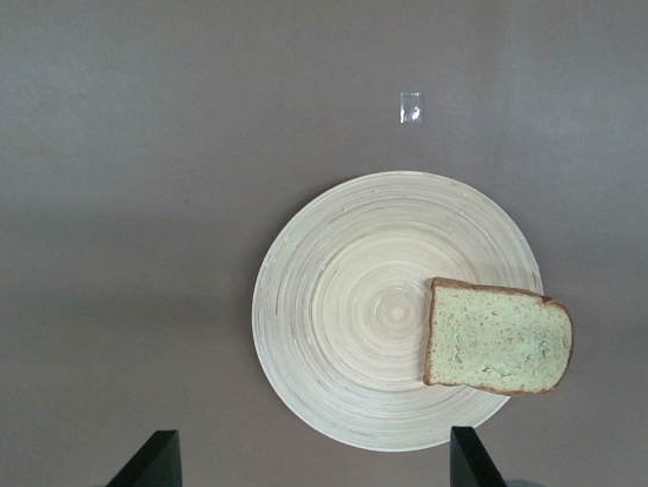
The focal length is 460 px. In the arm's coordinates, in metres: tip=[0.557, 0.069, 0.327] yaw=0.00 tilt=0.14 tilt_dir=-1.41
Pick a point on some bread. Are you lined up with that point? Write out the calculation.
Bread: at (498, 339)
Spot straight below the gripper: (329, 258)
Gap right in the picture ≈ 0.169 m
Gap up in the picture ≈ -0.083 m
Picture right, in the arm's axes = (cos(yaw), sin(yaw)) = (cos(0.00), sin(0.00)) = (1.000, 0.000)
Picture up, in the arm's axes = (-sin(yaw), cos(yaw)) = (0.000, 1.000)
Move = gap right × picture right + gap up × picture up = 0.169 × (1.000, 0.000) + (-0.083) × (0.000, 1.000) = (0.169, -0.083) m
New position = tip + move = (0.557, 0.069) + (0.169, -0.083) = (0.726, -0.014) m
Distance to move = √(0.169² + (-0.083)²) = 0.188 m
Lined up (within 0.02 m)? 0.188 ≥ 0.02, so no
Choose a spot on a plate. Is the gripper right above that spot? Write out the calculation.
Plate: at (341, 291)
Spot straight below the gripper: (329, 258)
Gap right in the picture ≈ 0.011 m
Gap up in the picture ≈ -0.038 m
Picture right, in the arm's axes = (cos(yaw), sin(yaw)) = (cos(0.00), sin(0.00)) = (1.000, 0.000)
Picture up, in the arm's axes = (-sin(yaw), cos(yaw)) = (0.000, 1.000)
Move = gap right × picture right + gap up × picture up = 0.011 × (1.000, 0.000) + (-0.038) × (0.000, 1.000) = (0.011, -0.038) m
New position = tip + move = (0.557, 0.069) + (0.011, -0.038) = (0.568, 0.031) m
Distance to move = √(0.011² + (-0.038)²) = 0.040 m
Lined up (within 0.02 m)? 0.040 ≥ 0.02, so no
